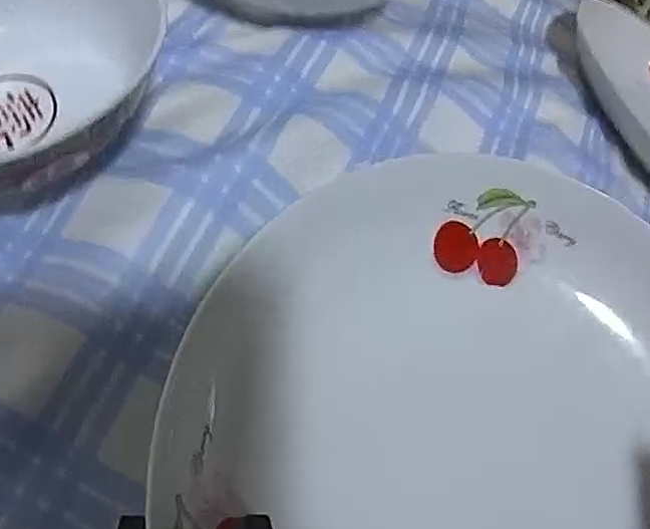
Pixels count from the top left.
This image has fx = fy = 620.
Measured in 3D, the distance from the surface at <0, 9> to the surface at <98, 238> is 10.5 centimetres.
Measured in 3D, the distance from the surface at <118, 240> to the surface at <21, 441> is 7.0 centimetres.
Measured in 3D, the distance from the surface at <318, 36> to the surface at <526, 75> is 11.9 centimetres.
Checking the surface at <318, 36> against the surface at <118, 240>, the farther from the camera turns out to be the surface at <318, 36>.
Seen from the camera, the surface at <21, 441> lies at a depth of 15.3 centimetres.
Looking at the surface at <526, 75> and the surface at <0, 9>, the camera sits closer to the surface at <0, 9>.
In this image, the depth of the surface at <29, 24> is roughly 20.9 centimetres.
